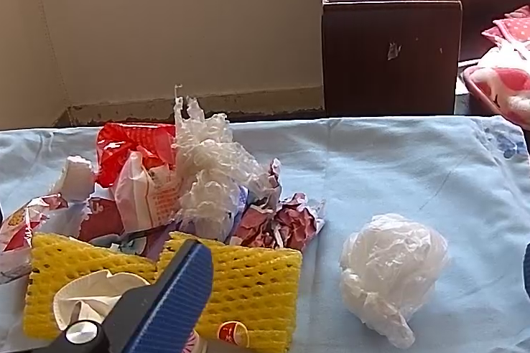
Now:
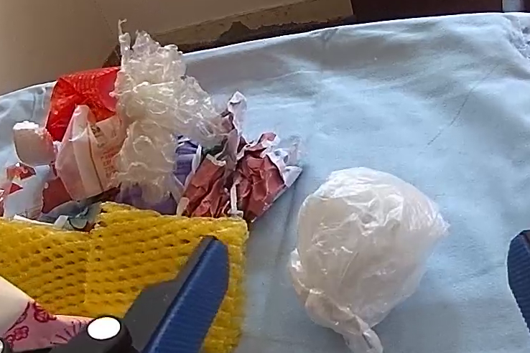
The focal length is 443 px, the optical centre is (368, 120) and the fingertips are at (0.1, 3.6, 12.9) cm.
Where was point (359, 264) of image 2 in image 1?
[404, 272]
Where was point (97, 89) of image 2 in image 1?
[151, 139]
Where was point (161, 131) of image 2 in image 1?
[228, 180]
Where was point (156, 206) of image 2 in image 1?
[217, 239]
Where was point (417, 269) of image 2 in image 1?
[432, 285]
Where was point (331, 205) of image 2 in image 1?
[381, 234]
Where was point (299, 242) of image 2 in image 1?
[353, 263]
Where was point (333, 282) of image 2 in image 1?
[386, 286]
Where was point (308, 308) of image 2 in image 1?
[366, 306]
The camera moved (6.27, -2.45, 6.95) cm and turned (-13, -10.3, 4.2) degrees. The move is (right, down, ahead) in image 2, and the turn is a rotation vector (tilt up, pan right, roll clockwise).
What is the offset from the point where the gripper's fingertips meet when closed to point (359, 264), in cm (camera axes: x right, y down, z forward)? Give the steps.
In image 1: (404, 272)
Lens distortion: small
With the camera's turn undone = (404, 272) rotated by (13, 10.3, -4.2) degrees = (490, 163)
Disparity in x = 490 - 359 = 131 px
Pixels from centre = 490 - 368 = 122 px
Depth = (focal length × move right - pixels from centre × move ahead) / disparity = (443 × 6.27 - 122 × 6.95) / 131 = (2777.61 - 847.9) / 131 = 1929.71 / 131 = 14.7 cm
Right of the camera = (x - centre x) × depth / focal length = (359 - 368) × 14.7 / 443 = -0.3 cm
Down from the camera = (y - centre y) × depth / focal length = (264 - 120) × 14.7 / 443 = 4.8 cm
From the fingertips = (right, down, depth) - fingertips = (-0.3, 4.8, 14.7) - (0.1, 3.6, 12.9) = (-0.4, 1.2, 1.8) cm
If I closed now, would that point be between the fingertips? maybe
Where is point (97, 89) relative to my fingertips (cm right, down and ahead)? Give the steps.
In image 1: (151, 139)
Lens distortion: too large to triangulate
Depth by eye ≈ 23.0 cm
Right of the camera ≈ -16.3 cm
Down from the camera ≈ -1.9 cm
From the fingertips = (right, down, depth) - fingertips = (-16.3, -1.9, 23.0) - (0.1, 3.6, 12.9) = (-16.4, -5.5, 10.1) cm
If I closed now, would that point be between the fingertips? no
